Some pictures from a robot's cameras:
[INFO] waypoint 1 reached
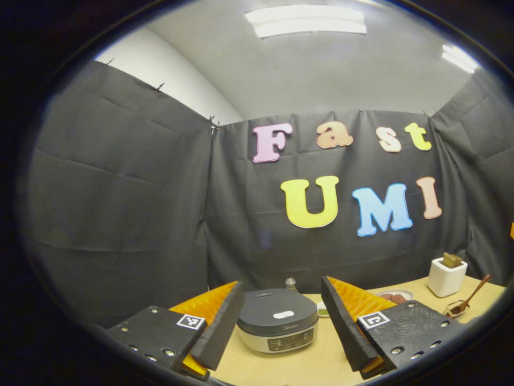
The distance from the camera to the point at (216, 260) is 1.10m.
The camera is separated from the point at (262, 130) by 1.36m.
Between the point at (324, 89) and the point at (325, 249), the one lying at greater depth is the point at (324, 89).
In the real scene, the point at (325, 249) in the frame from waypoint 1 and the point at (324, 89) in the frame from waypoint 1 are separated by 3.01m, point to point.
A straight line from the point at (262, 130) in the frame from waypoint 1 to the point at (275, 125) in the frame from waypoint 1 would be 0.12m long.
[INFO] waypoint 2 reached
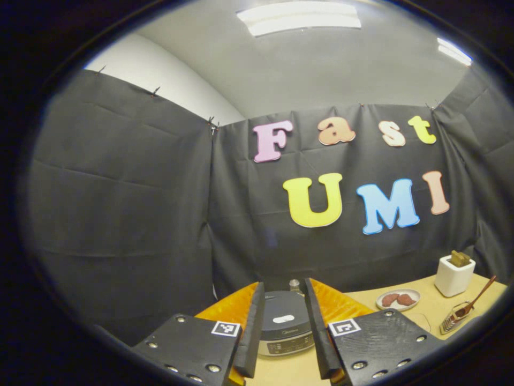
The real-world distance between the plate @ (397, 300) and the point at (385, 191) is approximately 0.71m.
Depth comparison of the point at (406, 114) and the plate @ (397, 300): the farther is the point at (406, 114).
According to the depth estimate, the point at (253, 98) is 3.05m from the camera.
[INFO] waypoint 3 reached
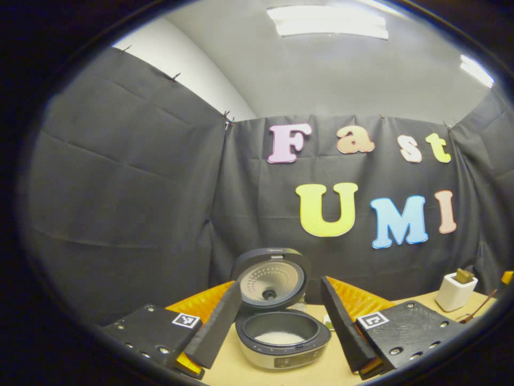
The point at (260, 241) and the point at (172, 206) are 0.56m apart.
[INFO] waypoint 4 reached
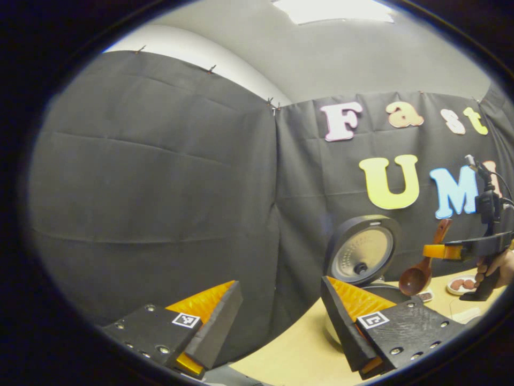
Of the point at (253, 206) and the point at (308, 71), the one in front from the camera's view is the point at (253, 206).
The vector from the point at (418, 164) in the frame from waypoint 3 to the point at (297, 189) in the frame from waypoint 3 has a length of 0.89m.
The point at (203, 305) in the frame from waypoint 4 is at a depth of 0.10m.
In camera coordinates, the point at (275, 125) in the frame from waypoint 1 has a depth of 1.33m.
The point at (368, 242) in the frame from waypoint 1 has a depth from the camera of 0.80m.
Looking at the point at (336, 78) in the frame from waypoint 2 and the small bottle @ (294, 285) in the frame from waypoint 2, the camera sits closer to the small bottle @ (294, 285) in the frame from waypoint 2.
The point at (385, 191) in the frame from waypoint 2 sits 0.80m from the camera.
